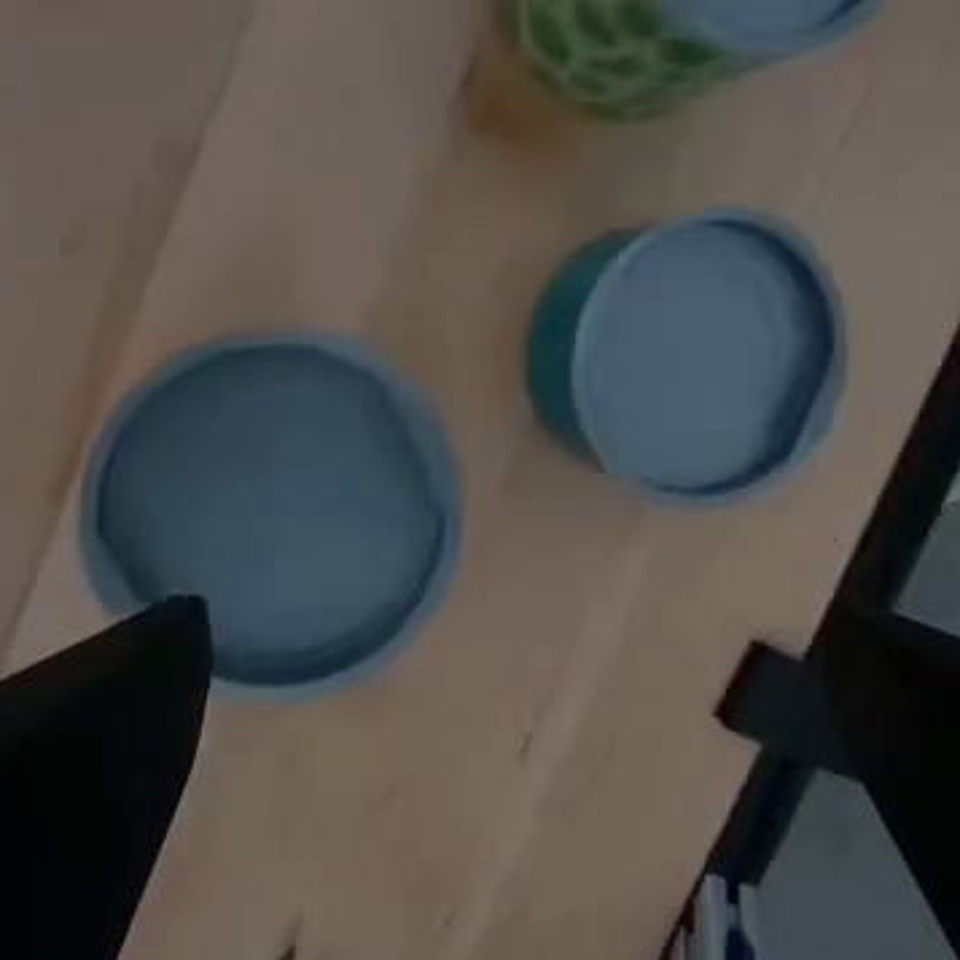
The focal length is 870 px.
Measure the gap from the fingertips to the small blue-grey-topped can at 689,340. Use millimetres.
109 millimetres

